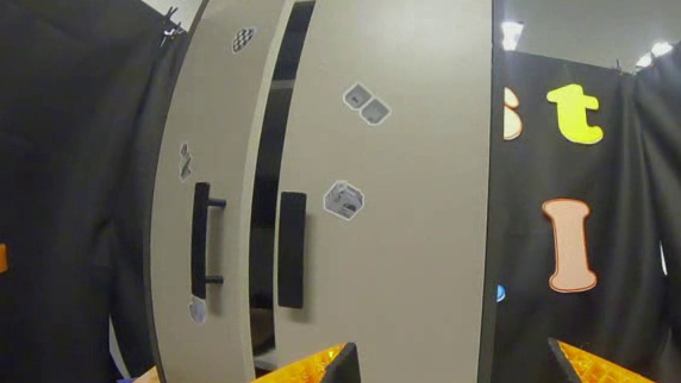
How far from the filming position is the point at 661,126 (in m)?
0.797

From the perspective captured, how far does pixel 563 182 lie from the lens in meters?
0.918

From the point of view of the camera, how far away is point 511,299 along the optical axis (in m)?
0.884

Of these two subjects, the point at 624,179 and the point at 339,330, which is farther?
the point at 624,179

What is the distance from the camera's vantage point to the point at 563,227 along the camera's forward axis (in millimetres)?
887

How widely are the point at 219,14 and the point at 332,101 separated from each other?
347 mm

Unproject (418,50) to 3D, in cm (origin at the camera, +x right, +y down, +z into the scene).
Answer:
(9.4, -21.3, 46.6)

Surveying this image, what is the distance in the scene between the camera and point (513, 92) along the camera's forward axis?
1.004 m

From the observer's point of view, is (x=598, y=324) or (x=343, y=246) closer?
(x=343, y=246)

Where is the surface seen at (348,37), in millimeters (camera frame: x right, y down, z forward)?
(-1, -243, 497)

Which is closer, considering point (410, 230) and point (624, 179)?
point (410, 230)

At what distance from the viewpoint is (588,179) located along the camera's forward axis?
91.1 centimetres

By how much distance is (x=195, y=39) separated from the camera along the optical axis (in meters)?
0.609

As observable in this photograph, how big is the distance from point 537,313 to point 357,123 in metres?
0.785

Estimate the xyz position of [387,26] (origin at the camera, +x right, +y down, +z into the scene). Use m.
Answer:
(0.052, -0.259, 0.483)

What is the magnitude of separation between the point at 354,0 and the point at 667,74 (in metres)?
0.993

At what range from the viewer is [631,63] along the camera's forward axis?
3.182 ft

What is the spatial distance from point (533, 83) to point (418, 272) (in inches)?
35.41

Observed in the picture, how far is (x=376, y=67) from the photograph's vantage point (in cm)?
47.7

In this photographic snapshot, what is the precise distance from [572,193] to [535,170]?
0.433 feet

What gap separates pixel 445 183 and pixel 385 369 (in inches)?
10.82
